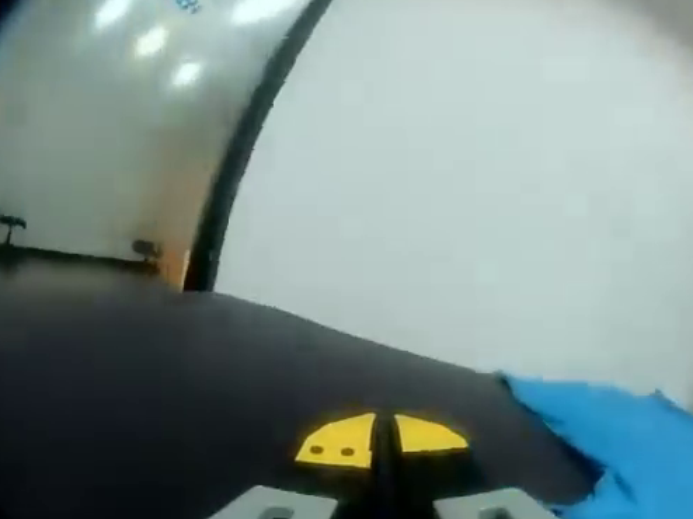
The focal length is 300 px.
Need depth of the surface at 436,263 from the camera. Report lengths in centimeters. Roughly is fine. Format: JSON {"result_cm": 39}
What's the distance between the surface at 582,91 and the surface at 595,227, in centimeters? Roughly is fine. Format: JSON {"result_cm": 26}
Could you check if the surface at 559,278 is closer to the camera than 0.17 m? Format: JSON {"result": false}
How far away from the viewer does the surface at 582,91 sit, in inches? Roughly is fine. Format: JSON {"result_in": 13}
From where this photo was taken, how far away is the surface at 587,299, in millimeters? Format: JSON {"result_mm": 313}
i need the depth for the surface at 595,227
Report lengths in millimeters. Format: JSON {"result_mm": 319}
